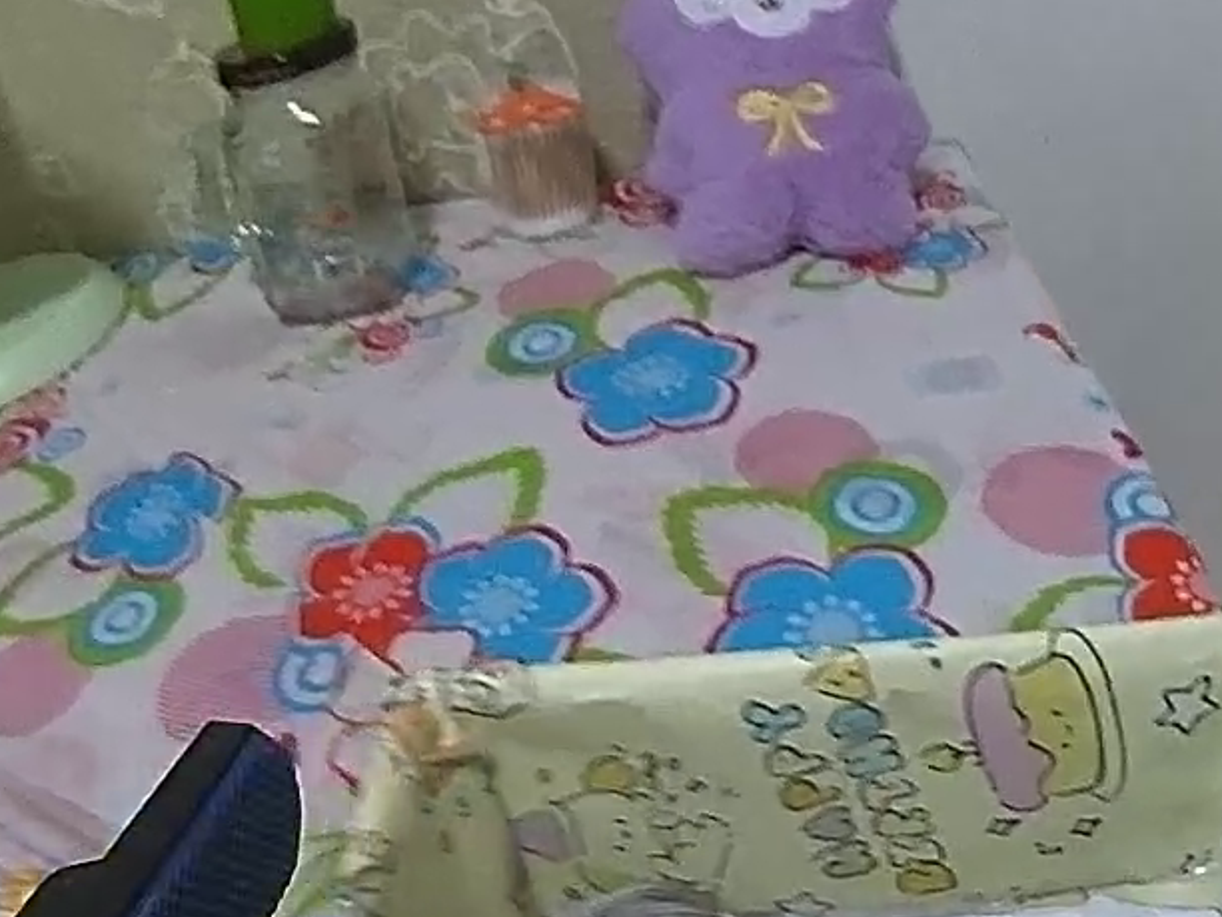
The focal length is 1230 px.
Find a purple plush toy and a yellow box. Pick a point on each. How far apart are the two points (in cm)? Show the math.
Purple plush toy: at (785, 80), depth ≈ 56.6 cm
Yellow box: at (935, 790), depth ≈ 24.6 cm
Difference across the image ≈ 23.2 cm
Depth difference = 56.6 − 24.6 = 32.0 cm
Straight-line distance = √(difference across the image² + depth difference²) = √(23.2² + 32.0²) = 39.5 cm
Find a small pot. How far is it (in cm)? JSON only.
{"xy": [540, 164], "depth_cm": 62.3}
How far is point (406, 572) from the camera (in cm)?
42.0
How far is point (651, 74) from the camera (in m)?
0.59
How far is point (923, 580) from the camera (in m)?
0.40
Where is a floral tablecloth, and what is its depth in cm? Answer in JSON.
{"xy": [576, 510], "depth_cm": 44.3}
